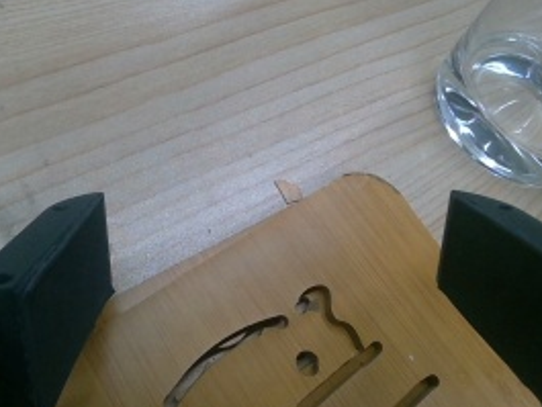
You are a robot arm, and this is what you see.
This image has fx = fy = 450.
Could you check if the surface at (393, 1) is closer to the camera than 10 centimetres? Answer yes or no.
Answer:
No
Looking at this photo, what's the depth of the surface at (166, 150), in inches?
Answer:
Approx. 5.3 inches
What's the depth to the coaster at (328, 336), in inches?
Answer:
Approx. 4.6 inches
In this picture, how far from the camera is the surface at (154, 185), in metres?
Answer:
Approx. 0.129 metres
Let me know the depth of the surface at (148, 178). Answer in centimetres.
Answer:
Approx. 12.9 centimetres
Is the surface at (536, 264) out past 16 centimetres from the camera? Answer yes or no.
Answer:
No
